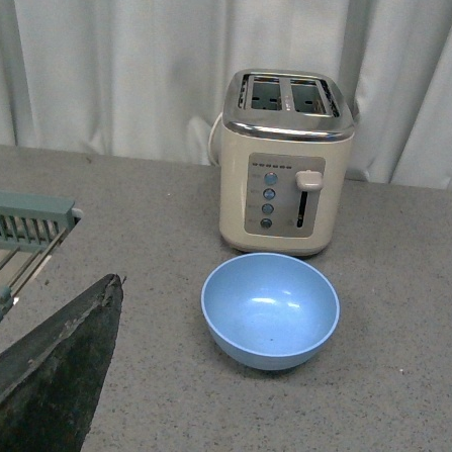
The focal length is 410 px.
The cream toaster fixed: must the gripper move left to align with it? Format: JSON
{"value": false}
To get to the blue bowl at column 270, row 305, what vertical direction in the photo does the cream toaster need to move in? Format: JSON
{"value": "down"}
Would the fingertips undershoot the level of the blue bowl at column 270, row 305 were the gripper moved 500 mm forward along its axis? Format: JSON
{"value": false}
